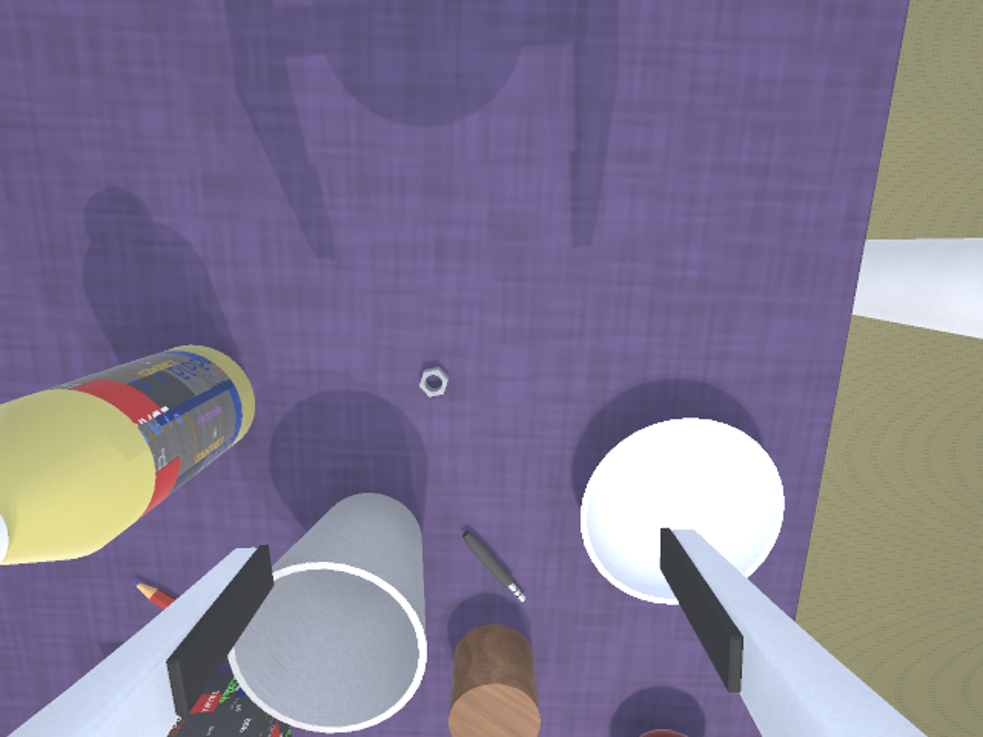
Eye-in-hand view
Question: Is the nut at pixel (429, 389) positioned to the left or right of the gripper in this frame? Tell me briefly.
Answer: The lateral correction needed for the nut at pixel (429, 389) is to the left.

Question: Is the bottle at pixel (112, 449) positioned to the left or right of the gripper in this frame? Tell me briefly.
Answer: The lateral correction needed for the bottle at pixel (112, 449) is to the left.

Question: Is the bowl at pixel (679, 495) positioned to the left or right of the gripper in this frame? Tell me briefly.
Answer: The lateral correction needed for the bowl at pixel (679, 495) is to the right.

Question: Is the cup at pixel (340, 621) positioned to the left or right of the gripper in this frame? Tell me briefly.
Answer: The lateral correction needed for the cup at pixel (340, 621) is to the left.

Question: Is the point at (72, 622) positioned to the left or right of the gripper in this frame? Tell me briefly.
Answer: The lateral correction needed for the point at (72, 622) is to the left.

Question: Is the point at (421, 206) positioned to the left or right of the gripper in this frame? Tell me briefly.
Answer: The lateral correction needed for the point at (421, 206) is to the left.

